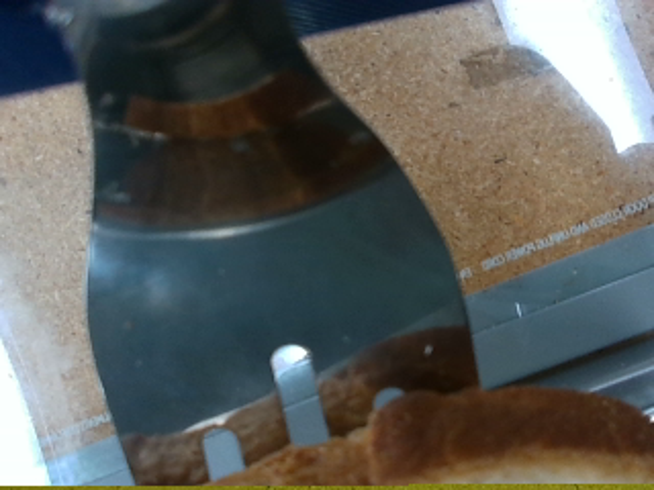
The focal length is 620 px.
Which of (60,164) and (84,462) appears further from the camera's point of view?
(60,164)

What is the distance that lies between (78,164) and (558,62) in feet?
0.56

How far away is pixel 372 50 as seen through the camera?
0.21m

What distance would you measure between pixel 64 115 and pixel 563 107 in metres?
0.17

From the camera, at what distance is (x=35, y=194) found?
0.752 feet

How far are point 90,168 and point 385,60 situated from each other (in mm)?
112

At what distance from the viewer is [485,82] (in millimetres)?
212

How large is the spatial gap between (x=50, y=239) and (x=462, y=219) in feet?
0.49

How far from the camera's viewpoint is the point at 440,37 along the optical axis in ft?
0.69

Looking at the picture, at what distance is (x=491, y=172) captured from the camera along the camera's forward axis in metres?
0.21

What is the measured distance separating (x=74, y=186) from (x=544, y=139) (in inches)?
6.55

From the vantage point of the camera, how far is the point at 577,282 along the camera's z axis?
0.494ft

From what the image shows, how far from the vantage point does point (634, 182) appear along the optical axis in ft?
0.69

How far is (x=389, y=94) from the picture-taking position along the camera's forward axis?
215 millimetres

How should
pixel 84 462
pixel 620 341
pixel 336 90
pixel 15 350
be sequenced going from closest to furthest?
pixel 620 341
pixel 84 462
pixel 336 90
pixel 15 350

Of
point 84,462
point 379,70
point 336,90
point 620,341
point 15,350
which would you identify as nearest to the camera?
point 620,341

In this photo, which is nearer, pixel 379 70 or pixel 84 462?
pixel 84 462

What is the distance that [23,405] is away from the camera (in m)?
0.24

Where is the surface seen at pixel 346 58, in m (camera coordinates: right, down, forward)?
(0.003, -0.062, 0.212)

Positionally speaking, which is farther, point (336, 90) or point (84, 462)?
point (336, 90)

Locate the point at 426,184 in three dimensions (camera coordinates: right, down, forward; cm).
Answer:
(3.1, -2.0, 21.7)

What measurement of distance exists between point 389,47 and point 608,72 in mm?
73

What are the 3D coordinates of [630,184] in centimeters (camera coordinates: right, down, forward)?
(9.9, -1.9, 21.1)
